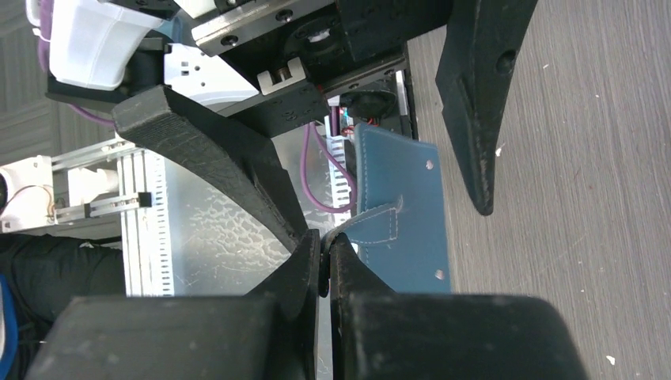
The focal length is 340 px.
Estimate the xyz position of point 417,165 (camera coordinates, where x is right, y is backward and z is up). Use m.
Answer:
(0.053, -0.209, 0.017)

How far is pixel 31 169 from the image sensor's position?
719mm

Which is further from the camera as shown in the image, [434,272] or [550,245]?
[550,245]

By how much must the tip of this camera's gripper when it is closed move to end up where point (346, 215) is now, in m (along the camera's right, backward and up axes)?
(0.027, -0.370, -0.014)

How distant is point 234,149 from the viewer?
0.464ft

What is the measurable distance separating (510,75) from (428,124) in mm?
369

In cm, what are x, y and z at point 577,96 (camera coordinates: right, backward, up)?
(30.4, -41.9, 12.1)

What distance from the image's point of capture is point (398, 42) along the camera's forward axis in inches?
5.46

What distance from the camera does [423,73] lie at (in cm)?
48.6

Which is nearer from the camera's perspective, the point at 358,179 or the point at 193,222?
the point at 358,179

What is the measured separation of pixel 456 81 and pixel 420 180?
0.261ft

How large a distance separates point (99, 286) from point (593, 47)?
0.951 m

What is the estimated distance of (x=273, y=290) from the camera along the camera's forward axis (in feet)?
0.262

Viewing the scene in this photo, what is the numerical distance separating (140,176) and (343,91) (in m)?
0.626

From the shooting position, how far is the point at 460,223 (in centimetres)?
46.5

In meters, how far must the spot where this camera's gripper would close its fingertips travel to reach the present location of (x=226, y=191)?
0.046

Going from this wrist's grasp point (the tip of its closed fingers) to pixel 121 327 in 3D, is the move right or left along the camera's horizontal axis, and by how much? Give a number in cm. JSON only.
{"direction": "left", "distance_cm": 1.7}

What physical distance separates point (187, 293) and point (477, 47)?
2.116ft

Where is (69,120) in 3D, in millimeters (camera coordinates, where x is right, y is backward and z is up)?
(-1555, -2009, 436)

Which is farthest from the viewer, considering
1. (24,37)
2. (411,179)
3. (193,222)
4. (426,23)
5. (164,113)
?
(24,37)

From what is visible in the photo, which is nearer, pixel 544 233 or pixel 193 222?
pixel 544 233

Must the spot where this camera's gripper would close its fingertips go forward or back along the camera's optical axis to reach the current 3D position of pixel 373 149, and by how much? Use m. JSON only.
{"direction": "forward", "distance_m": 0.027}

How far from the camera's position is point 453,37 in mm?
132

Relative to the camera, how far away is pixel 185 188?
63.5 centimetres

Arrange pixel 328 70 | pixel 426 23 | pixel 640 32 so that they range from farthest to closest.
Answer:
pixel 640 32 → pixel 328 70 → pixel 426 23

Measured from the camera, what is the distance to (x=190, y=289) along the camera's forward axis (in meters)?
0.625

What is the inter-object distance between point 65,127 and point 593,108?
98.91 inches
